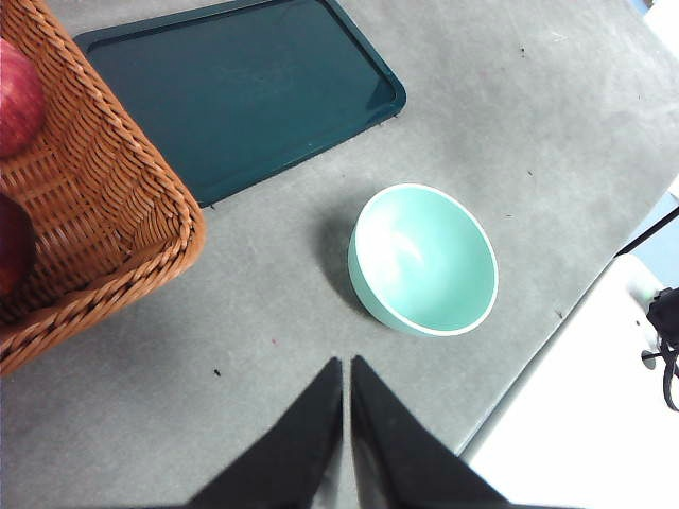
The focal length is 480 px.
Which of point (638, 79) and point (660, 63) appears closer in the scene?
point (638, 79)

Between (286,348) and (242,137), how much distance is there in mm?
174

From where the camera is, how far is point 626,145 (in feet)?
2.064

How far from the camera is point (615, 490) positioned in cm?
40.6

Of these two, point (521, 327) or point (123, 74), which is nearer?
point (123, 74)

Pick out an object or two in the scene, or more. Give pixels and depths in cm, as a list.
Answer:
- basket [117,211]: 30.9 cm
- plum [10,245]: 24.1 cm

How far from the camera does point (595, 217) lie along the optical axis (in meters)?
0.542

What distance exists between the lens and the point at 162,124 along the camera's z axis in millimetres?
366

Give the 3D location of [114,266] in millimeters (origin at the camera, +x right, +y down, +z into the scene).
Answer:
(-148, 7, 307)

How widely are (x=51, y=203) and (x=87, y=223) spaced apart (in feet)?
0.080

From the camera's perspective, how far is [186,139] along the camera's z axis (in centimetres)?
36.9

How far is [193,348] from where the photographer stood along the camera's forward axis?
1.033 feet

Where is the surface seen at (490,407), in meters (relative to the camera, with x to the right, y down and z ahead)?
(0.115, 0.123, 0.389)

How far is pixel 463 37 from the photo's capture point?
22.73 inches

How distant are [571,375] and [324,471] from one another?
1.344 feet

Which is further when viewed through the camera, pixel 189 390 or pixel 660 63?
pixel 660 63

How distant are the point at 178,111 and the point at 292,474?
357mm

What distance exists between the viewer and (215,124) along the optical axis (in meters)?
0.385
